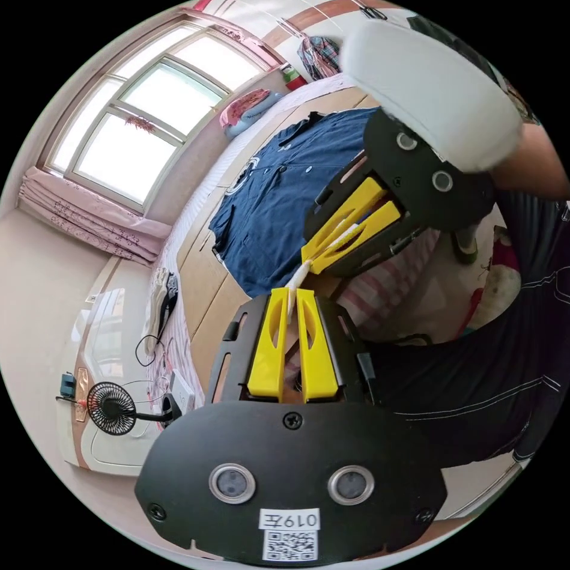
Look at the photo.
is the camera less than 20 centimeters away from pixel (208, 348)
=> No
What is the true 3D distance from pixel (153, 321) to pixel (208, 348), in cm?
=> Approximately 61.0 centimeters
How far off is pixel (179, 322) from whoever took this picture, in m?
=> Approximately 0.619 meters
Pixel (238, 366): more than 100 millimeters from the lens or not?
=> No
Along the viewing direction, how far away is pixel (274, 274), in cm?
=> Approximately 29.5 centimeters
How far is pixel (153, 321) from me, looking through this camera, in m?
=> Approximately 0.731 meters
